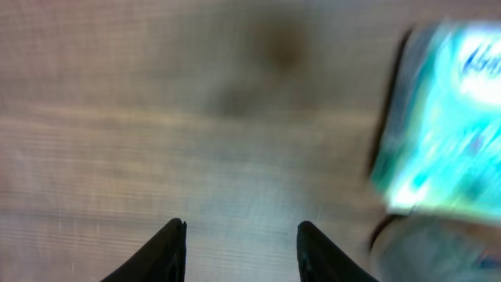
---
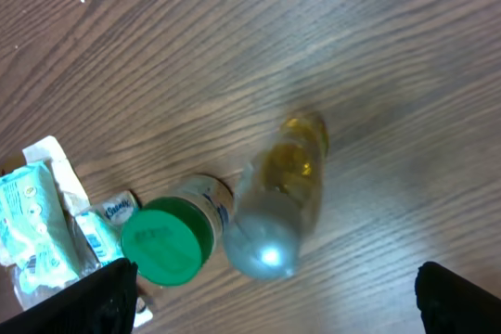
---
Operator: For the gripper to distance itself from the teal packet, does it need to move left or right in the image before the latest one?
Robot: Left.
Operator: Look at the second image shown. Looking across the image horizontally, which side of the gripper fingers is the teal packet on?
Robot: Left.
